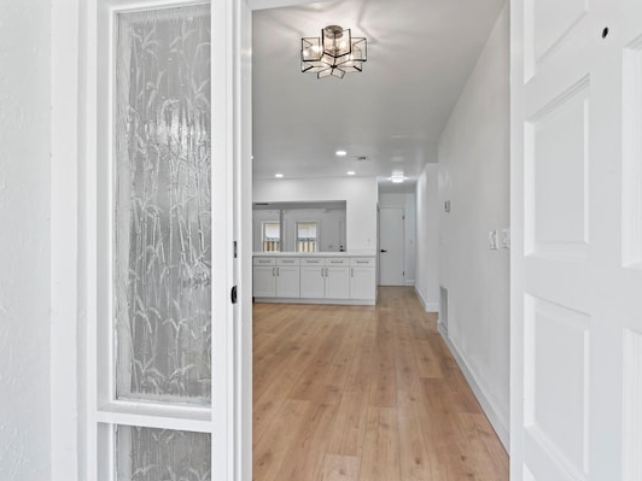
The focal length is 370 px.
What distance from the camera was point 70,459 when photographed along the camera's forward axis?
1136 mm

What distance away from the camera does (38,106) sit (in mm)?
1091

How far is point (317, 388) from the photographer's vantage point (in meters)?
2.71

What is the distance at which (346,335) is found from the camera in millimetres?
4360

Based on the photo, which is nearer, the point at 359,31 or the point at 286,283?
the point at 359,31

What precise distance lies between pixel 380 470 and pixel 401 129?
330 cm

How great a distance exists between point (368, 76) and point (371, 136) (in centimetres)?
159

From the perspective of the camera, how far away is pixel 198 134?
45.9 inches

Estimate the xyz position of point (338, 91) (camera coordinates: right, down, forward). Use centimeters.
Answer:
(14, -122, 307)

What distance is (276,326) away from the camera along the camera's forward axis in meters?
4.87

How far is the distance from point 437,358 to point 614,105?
3104 millimetres

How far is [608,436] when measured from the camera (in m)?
0.67

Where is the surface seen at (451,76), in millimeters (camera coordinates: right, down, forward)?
(962, -1203, 2753)

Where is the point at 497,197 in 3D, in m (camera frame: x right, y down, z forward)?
(0.99, -0.24, 2.10)

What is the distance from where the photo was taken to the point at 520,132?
0.99m

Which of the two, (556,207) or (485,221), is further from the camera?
(485,221)

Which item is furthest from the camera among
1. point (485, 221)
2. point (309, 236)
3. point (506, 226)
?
point (309, 236)

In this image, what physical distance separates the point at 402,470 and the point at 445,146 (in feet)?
10.2

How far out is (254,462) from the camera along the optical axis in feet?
5.76

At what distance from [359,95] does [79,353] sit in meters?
2.74

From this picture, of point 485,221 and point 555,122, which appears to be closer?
point 555,122

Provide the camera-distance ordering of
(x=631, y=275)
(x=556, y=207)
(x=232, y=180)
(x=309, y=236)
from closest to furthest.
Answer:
1. (x=631, y=275)
2. (x=556, y=207)
3. (x=232, y=180)
4. (x=309, y=236)

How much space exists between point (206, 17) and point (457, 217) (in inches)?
102
